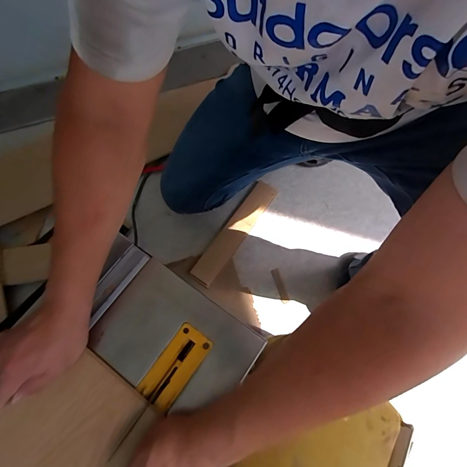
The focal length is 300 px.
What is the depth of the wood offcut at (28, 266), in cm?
71.5
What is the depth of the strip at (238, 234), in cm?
76.0
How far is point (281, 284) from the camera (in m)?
0.708
